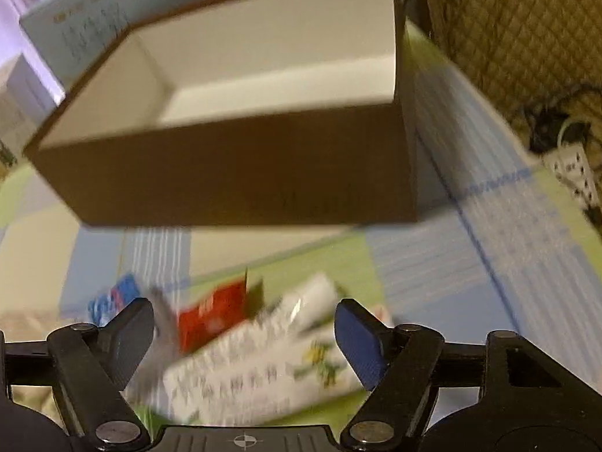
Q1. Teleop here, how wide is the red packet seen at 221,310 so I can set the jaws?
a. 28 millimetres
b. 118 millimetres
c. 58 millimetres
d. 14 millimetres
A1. a

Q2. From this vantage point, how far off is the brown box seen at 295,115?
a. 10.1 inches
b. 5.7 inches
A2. a

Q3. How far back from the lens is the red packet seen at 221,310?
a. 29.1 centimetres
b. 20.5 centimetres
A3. a

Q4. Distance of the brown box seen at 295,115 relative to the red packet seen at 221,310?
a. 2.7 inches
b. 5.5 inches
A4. b

